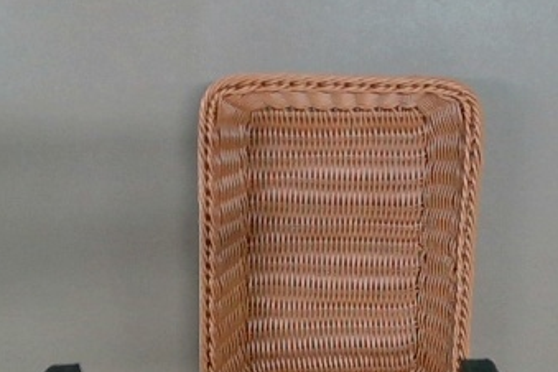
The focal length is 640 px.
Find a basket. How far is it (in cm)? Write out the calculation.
Pixel: (338, 183)
Endpoints: (201, 257), (471, 261)
Size in pixels = sqrt((471 - 201)^2 + (261 - 257)^2) = 270 px
Real size ≈ 23.8 cm
Depth = focal length * real size / size in pixels = 640 * 23.8 / 270 = 56.4 cm
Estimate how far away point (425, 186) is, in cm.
60.2
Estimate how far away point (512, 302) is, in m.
0.626
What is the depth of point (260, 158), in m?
0.606
